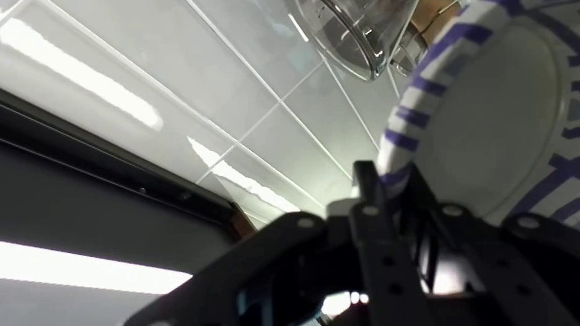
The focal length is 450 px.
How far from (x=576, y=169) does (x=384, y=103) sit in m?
0.77

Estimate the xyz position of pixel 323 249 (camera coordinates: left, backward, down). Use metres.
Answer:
(-0.009, -0.119, 0.022)

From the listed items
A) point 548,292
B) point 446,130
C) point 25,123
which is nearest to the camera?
point 548,292

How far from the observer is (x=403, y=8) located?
1.308 ft

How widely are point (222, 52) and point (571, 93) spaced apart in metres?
0.47

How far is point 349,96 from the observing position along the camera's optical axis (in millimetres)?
848

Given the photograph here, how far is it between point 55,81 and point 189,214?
28.8cm

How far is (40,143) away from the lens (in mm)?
473

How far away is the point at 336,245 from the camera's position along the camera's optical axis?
0.396 feet

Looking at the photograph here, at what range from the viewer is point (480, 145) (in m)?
0.19

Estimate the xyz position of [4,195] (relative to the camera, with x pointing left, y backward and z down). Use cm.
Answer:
(25.7, -41.8, 2.9)

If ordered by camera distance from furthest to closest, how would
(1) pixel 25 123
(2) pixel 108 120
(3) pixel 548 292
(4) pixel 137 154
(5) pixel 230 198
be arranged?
1. (5) pixel 230 198
2. (4) pixel 137 154
3. (2) pixel 108 120
4. (1) pixel 25 123
5. (3) pixel 548 292

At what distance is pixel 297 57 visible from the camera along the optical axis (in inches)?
27.05

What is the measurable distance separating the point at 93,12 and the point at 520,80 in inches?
16.34

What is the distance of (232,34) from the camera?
580mm

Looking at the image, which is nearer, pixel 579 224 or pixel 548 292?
pixel 548 292

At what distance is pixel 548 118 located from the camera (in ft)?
0.63

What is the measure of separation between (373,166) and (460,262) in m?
0.06

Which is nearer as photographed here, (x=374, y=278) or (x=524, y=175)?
(x=374, y=278)

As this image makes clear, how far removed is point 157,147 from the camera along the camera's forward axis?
630 mm

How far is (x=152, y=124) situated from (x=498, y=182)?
48.5 cm

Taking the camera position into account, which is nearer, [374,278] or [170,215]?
[374,278]

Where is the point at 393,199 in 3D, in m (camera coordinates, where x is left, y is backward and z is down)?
(-0.033, -0.143, 0.011)
